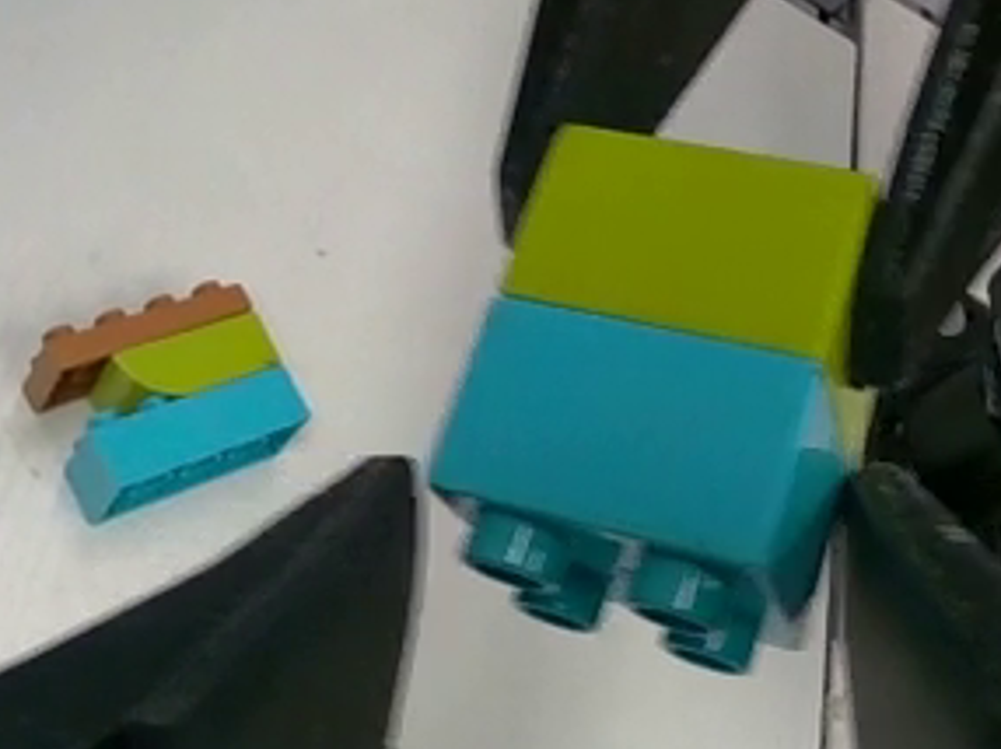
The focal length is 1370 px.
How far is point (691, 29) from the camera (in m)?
0.16
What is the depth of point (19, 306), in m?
0.41
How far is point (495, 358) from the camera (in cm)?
12.4
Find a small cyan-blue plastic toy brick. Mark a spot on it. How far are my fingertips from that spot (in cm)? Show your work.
Where the fingertips would meet: at (617, 492), depth ≈ 14.9 cm
Small cyan-blue plastic toy brick: at (656, 470), depth ≈ 11.7 cm
Ahead = object depth - fingertip depth = 11.7 - 14.9 = -3.2 cm
Right of the fingertips ≈ 0.4 cm
Down from the fingertips ≈ -0.5 cm
Total distance = √(ahead² + right² + down²) = √((-3.2)² + 0.4² + (-0.5)²) = 3.3 cm
